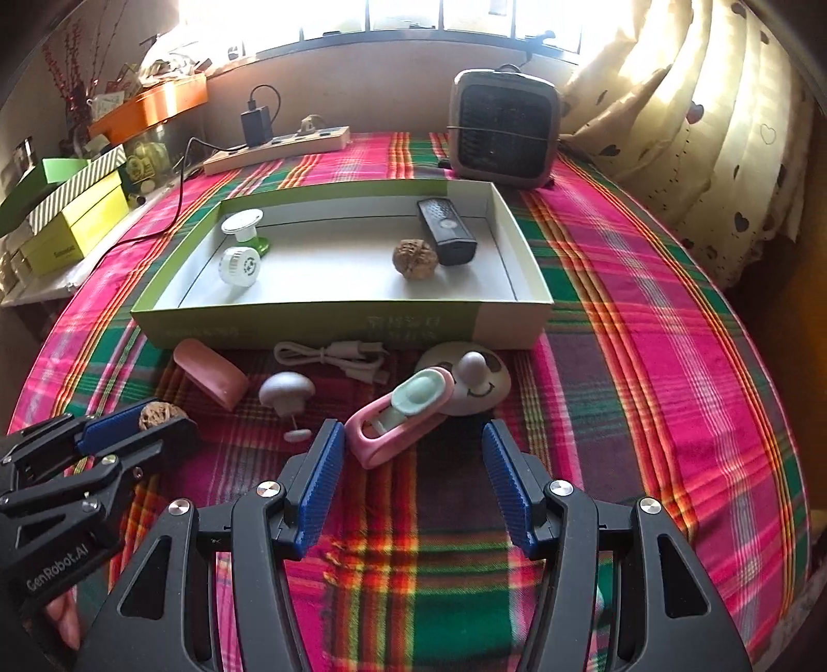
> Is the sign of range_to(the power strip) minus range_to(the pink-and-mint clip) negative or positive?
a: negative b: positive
b: positive
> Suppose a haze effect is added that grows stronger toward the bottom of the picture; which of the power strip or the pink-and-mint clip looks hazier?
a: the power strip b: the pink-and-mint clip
b: the pink-and-mint clip
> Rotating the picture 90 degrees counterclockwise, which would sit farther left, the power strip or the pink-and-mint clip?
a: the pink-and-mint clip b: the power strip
b: the power strip
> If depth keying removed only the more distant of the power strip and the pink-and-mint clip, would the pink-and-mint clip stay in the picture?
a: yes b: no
a: yes
